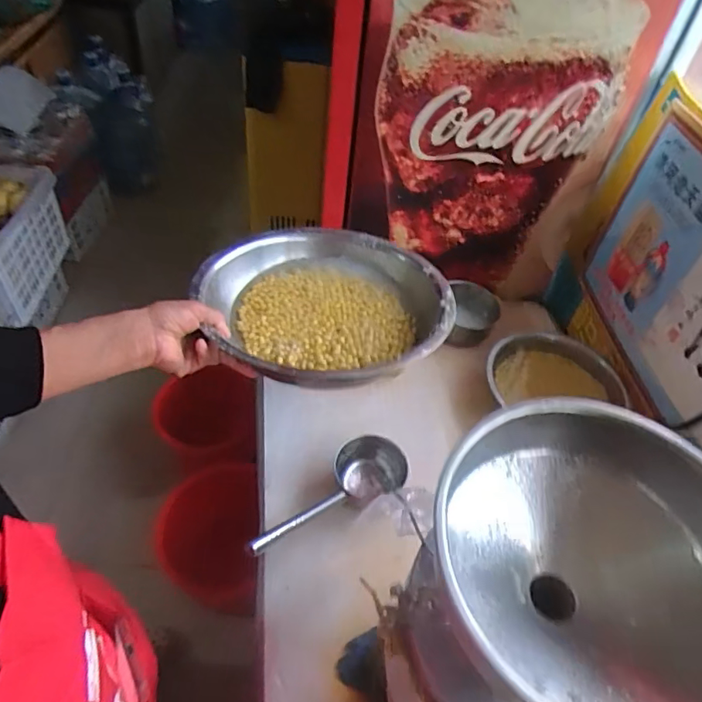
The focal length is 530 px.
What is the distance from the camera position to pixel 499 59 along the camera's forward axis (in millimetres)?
1061

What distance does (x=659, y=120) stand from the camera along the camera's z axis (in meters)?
1.199

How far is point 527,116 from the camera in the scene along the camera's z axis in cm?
114.9

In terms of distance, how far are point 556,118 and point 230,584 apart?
1272 millimetres

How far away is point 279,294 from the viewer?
2.378ft

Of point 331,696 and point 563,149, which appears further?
point 563,149

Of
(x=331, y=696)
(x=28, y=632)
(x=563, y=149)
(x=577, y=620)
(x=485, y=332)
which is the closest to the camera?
(x=28, y=632)

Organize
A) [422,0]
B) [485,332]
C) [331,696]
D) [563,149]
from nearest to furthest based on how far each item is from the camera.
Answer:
1. [331,696]
2. [422,0]
3. [563,149]
4. [485,332]

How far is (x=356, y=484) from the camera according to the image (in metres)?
1.082

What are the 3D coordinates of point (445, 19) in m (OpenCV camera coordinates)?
(0.182, -0.635, 1.011)

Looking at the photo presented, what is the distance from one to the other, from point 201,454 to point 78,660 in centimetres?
111.2

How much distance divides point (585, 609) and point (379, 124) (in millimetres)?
1022

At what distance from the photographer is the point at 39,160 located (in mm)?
1927

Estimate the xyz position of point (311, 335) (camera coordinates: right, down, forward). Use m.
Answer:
(-0.050, -0.019, 0.677)

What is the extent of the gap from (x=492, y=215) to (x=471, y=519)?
1.009 meters

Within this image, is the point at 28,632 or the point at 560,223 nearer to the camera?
the point at 28,632

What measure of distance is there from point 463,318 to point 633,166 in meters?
0.547

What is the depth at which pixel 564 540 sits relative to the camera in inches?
19.41

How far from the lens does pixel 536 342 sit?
1297mm

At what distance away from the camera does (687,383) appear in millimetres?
1062

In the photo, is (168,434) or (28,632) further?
(168,434)

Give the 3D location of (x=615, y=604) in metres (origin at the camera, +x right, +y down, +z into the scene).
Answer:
(0.230, 0.221, 0.460)

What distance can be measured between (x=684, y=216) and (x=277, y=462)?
1.095 meters
